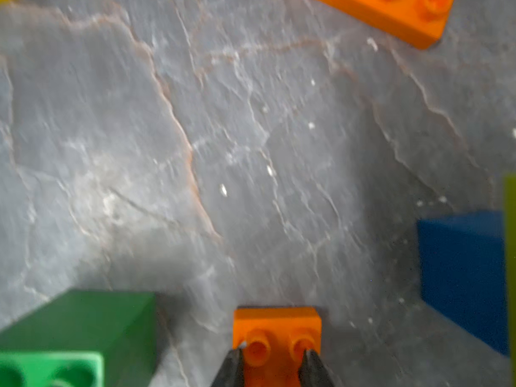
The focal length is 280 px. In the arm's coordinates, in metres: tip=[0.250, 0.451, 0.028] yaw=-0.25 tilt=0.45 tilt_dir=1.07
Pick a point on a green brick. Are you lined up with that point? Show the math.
Green brick: pixel (56, 378)
Spot straight below the gripper: (278, 361)
Gap right in the picture ≈ -0.054 m
Gap up in the picture ≈ 0.013 m (measured parallel to the ground, though from here the point appears below the landing spot)
Picture right, in the arm's axes = (cos(yaw), sin(yaw)) = (cos(-0.25), sin(-0.25)) = (0.969, -0.247)
Picture up, in the arm's axes = (-sin(yaw), cos(yaw)) = (0.247, 0.969)
Move = gap right × picture right + gap up × picture up = -0.054 × (0.969, -0.247) + 0.013 × (0.247, 0.969) = (-0.049, 0.026) m
Target = tip + move = (0.250, 0.451) + (-0.049, 0.026) = (0.201, 0.477) m
Distance to move = √((-0.049)² + 0.026²) = 0.055 m
Lined up (within 0.02 m)? 0.055 ≥ 0.02, so no
